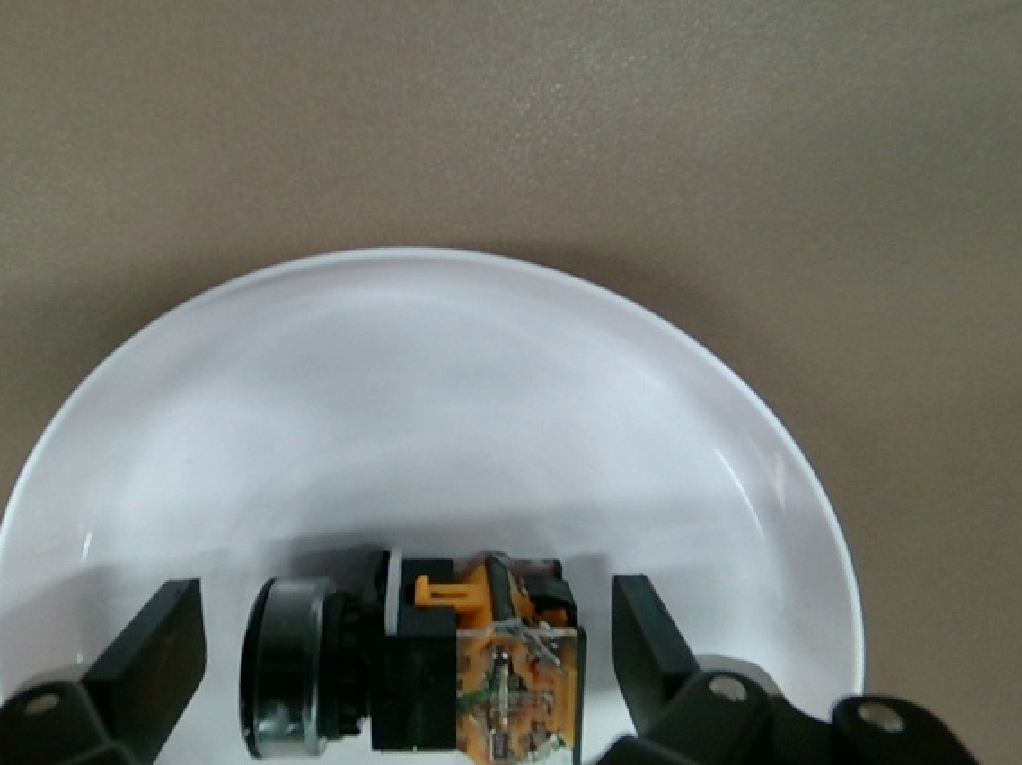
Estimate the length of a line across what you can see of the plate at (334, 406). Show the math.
True size ≈ 16.6 cm
Opposite edges: (6, 514), (823, 493)
Size in the image = √((823 - 6)² + (514 - 493)²) = 817 px
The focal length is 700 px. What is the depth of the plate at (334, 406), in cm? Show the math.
Distance from the camera = focal length · true size / size in the image = 700 · 16.6 / 817 = 14.2 cm
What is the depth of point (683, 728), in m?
0.094
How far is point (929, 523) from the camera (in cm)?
15.7
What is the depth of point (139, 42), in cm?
14.3
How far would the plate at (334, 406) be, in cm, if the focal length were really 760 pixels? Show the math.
Distance from the camera = focal length · true size / size in the image = 760 · 16.6 / 817 = 15.4 cm
